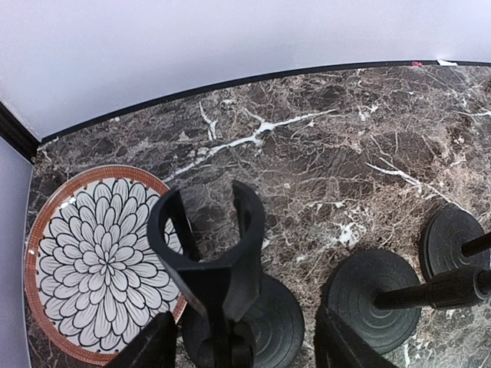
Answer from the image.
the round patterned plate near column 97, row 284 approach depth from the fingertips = 109 mm
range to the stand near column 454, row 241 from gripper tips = 270 mm
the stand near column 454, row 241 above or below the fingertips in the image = above
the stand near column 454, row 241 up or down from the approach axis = down
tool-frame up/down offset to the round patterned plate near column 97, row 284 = 103 mm down
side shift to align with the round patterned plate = 151 mm to the left
